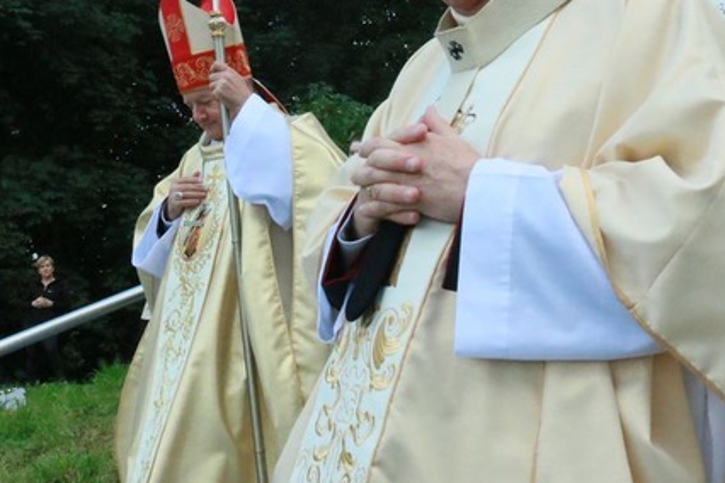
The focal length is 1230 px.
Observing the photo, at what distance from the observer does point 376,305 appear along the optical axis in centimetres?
221

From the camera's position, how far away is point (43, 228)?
17081 millimetres

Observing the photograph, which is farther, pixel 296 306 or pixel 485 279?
pixel 296 306

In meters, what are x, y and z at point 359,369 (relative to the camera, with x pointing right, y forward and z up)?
(-0.01, 2.19, -0.23)

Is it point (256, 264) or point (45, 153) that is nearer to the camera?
point (256, 264)

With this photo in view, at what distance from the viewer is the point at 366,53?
19.2m

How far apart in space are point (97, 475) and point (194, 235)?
2008 mm

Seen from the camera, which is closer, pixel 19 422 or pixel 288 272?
pixel 288 272

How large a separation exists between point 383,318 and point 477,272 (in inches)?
11.2

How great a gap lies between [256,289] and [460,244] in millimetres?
2213

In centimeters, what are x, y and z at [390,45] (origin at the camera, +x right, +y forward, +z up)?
(43, 1882, 303)

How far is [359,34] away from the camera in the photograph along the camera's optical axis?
20.2m

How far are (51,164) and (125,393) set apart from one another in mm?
13000

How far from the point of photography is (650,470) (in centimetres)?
187

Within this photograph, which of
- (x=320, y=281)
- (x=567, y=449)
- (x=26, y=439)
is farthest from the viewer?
(x=26, y=439)

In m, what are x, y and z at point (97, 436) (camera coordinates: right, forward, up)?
(-1.48, 6.83, -1.09)

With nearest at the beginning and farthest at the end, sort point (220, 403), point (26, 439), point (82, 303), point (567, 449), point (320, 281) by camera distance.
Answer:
point (567, 449)
point (320, 281)
point (220, 403)
point (26, 439)
point (82, 303)

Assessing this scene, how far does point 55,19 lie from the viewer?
17458mm

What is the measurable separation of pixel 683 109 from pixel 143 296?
3.74m

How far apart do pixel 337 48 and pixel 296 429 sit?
17111mm

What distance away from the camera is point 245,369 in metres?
4.16

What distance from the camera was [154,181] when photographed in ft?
61.0

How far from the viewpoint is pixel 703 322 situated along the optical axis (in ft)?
5.95
